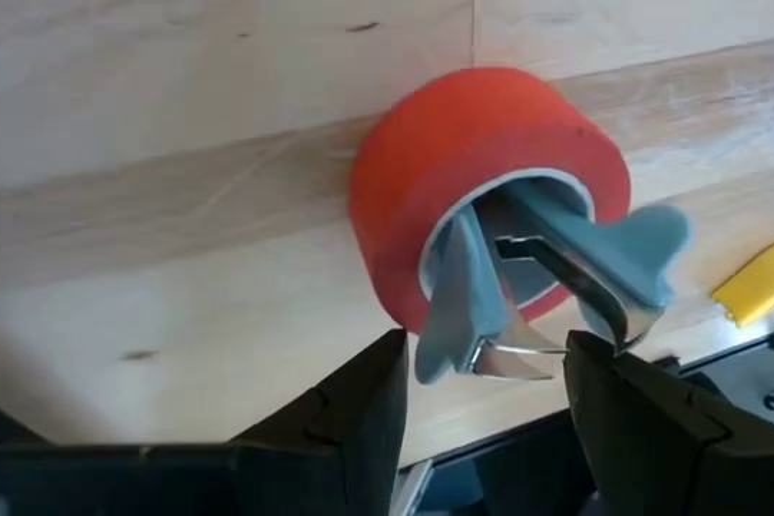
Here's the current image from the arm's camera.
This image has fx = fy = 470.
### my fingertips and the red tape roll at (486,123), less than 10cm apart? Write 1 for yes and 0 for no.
1

